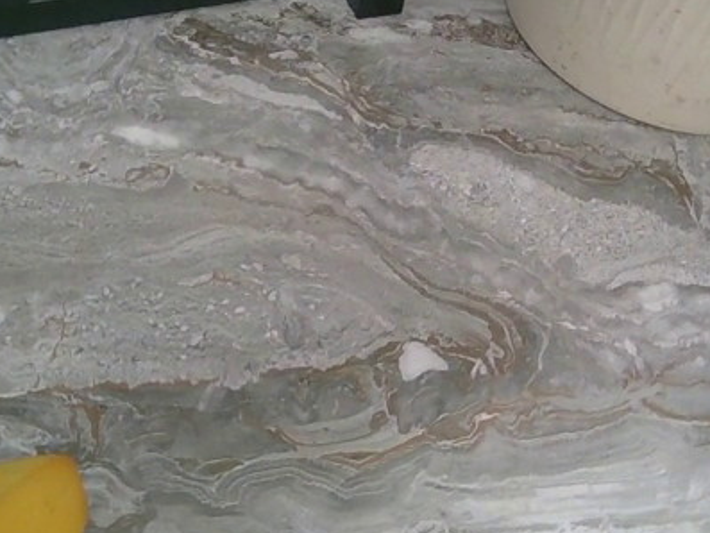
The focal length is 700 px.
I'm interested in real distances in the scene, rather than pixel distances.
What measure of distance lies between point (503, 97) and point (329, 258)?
0.526ft

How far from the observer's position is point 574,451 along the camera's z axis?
0.30m

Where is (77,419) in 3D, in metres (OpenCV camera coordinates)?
(-0.106, 0.059, 0.284)

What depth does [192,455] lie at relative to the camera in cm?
28.1

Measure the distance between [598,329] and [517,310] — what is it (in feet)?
0.13

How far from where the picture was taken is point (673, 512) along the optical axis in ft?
0.94

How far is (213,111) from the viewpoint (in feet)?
1.24

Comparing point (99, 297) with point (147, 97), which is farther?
point (147, 97)

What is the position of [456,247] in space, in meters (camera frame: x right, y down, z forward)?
(0.051, -0.010, 0.349)

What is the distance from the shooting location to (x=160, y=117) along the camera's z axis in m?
0.37

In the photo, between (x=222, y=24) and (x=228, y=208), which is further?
(x=222, y=24)

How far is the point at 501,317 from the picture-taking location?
330 mm

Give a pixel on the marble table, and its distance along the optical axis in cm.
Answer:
[431, 249], 34.6 cm

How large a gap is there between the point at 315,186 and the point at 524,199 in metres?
0.11

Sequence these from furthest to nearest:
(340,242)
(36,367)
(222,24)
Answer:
(222,24) → (340,242) → (36,367)

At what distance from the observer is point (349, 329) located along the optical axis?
0.32 metres

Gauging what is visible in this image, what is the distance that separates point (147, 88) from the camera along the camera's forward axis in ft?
1.25

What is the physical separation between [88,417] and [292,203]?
133 mm
